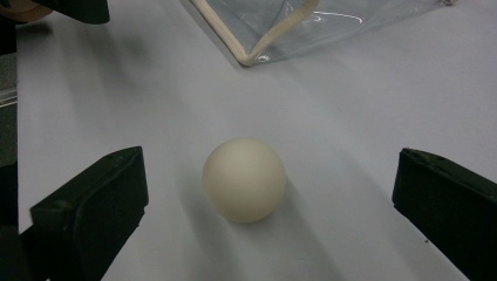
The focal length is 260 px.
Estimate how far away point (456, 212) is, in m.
0.068
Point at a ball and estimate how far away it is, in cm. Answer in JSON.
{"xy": [244, 179], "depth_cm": 10.7}
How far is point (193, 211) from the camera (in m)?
0.134
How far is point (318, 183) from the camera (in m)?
0.144
